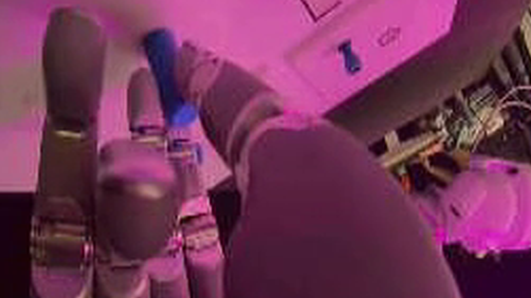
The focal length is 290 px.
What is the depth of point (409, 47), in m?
0.271
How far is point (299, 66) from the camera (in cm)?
21.9
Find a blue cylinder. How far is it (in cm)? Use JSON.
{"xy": [159, 45], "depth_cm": 12.5}
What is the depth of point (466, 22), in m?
0.265
